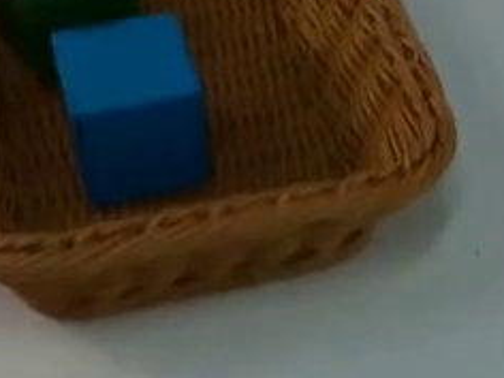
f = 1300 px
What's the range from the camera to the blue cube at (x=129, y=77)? 49.8cm.
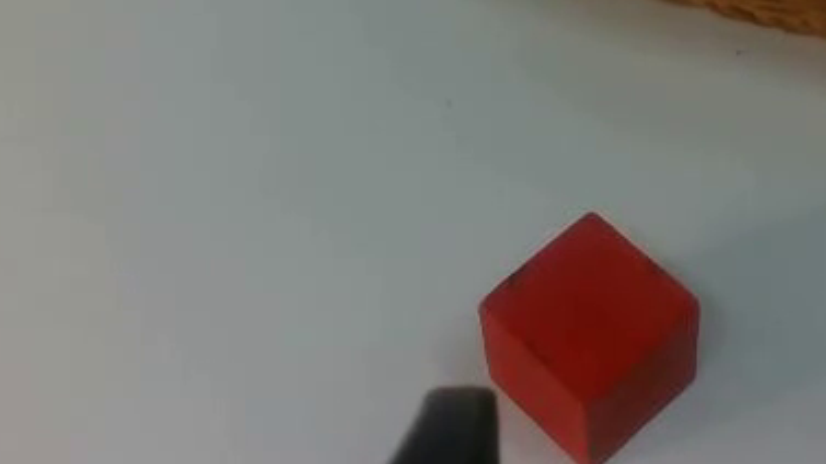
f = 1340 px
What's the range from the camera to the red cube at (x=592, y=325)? 40.0cm.
